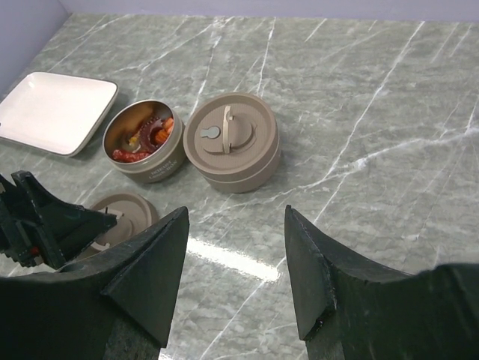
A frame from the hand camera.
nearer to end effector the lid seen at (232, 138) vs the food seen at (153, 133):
the lid
